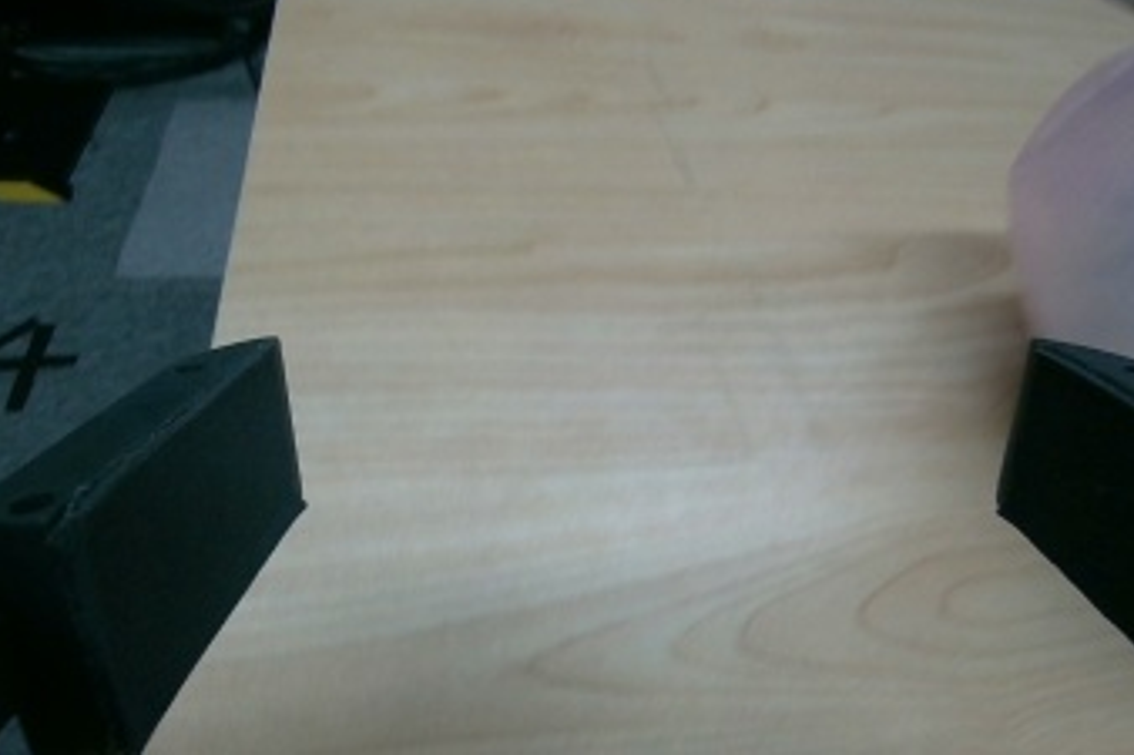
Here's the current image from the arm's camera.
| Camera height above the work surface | 6 inches |
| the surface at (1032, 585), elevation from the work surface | 0 inches |
